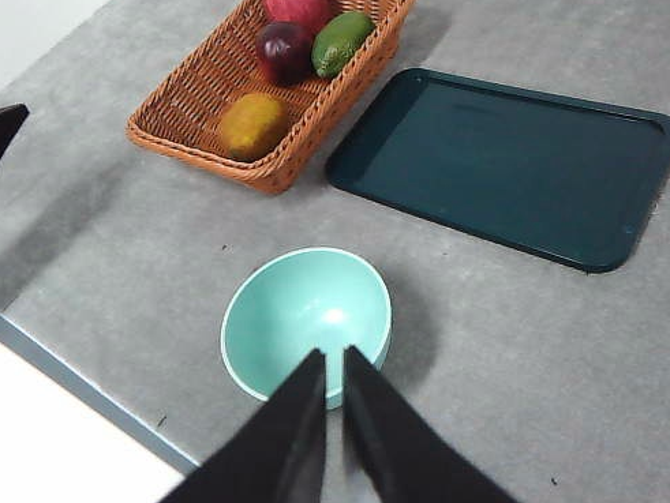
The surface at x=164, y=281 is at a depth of 54.2 centimeters.
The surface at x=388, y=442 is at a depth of 8.6 centimeters.
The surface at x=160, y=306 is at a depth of 52.8 centimeters.
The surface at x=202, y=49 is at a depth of 62.5 centimeters.
